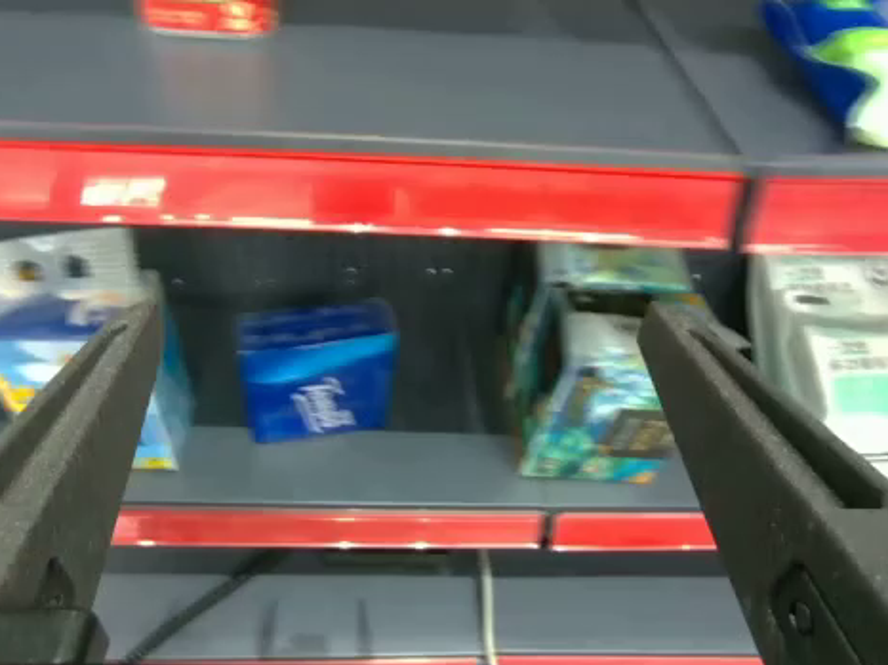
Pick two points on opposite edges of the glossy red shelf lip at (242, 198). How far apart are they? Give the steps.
Actual size ~ 4.0 cm
Endpoints: (241, 227), (244, 149)
Apparent size = sqrt((244 - 241)**2 + (227 - 149)**2) = 78 px
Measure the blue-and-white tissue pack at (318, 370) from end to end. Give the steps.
Actual size ~ 14.6 cm
Endpoints: (243, 380), (393, 362)
Apparent size = sqrt((393 - 243)**2 + (380 - 362)**2) = 151 px
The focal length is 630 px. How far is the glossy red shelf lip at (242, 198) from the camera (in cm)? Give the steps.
Depth = focal length * actual size / apparent size = 630 * 4.0 / 78 = 32.3 cm
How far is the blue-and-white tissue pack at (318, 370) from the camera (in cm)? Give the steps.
Depth = focal length * actual size / apparent size = 630 * 14.6 / 151 = 60.9 cm
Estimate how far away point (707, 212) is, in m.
0.334
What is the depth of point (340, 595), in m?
0.978
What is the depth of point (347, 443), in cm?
69.3
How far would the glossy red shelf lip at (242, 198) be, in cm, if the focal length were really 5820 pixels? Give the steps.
Depth = focal length * actual size / apparent size = 5820 * 4.0 / 78 = 298.5 cm
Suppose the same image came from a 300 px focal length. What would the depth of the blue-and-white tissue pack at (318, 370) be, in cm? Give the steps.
Depth = focal length * actual size / apparent size = 300 * 14.6 / 151 = 29.0 cm
